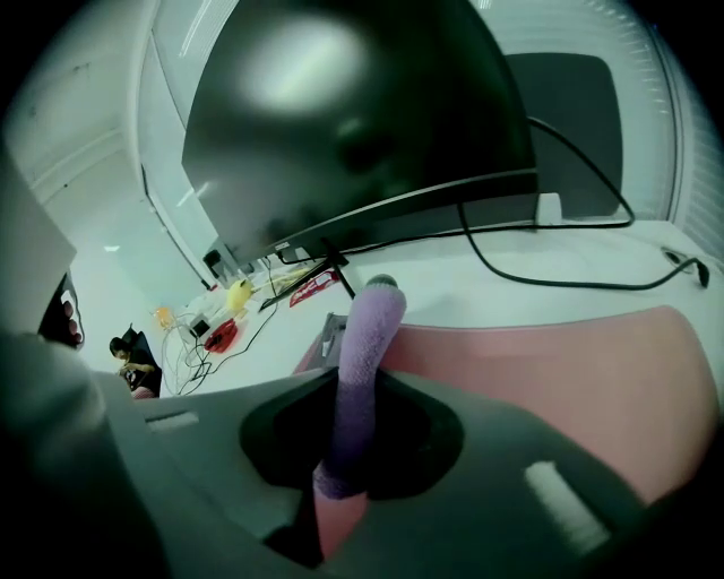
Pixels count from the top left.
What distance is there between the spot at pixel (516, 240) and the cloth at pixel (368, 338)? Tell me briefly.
From the spot at pixel (516, 240) to the cloth at pixel (368, 338) it is 11.2 inches.
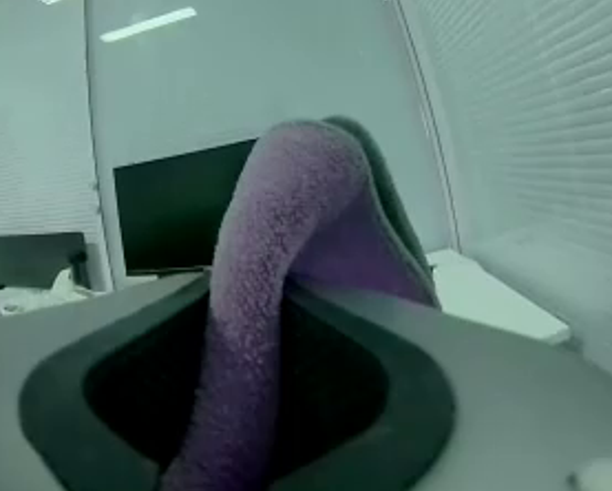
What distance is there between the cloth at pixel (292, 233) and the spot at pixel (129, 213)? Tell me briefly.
From the cloth at pixel (292, 233) to the spot at pixel (129, 213) it is 45.4 inches.
